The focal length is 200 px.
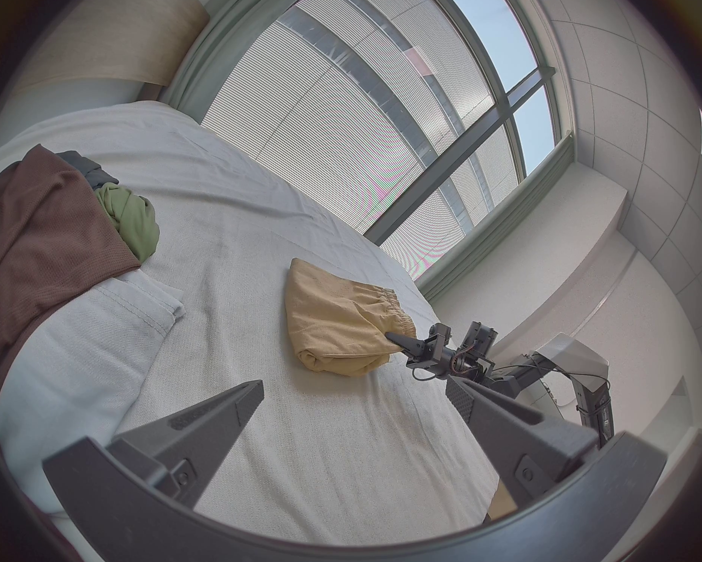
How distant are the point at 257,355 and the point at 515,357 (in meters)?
2.677

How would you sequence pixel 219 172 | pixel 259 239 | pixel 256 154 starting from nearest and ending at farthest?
1. pixel 259 239
2. pixel 219 172
3. pixel 256 154

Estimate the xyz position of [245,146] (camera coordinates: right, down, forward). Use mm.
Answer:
(-560, -715, 838)

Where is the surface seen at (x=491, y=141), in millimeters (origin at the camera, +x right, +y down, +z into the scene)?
(1172, -1173, 1204)

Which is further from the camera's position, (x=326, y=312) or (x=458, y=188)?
(x=458, y=188)

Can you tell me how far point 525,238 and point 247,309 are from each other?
244.0 centimetres

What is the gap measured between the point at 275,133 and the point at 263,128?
76 mm

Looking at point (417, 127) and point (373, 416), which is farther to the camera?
point (417, 127)

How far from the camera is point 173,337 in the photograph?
15.8 cm

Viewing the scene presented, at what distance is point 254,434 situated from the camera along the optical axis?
0.498 feet

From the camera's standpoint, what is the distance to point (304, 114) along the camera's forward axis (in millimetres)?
845

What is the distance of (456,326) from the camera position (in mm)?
1854

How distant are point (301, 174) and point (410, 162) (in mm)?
767

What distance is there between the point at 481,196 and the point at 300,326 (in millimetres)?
1969

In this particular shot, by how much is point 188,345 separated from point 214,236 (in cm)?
20.8

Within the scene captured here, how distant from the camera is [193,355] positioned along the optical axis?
164mm

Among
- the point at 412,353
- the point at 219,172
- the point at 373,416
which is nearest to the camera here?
the point at 373,416

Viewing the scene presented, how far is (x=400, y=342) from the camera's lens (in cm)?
33.1

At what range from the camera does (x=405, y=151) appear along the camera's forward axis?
46.14 inches

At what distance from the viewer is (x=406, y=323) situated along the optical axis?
372mm

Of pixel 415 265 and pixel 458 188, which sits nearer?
pixel 458 188

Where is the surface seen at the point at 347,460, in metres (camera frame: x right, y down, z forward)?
(-0.004, 0.227, 0.193)

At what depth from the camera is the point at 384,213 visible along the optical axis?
4.785 feet
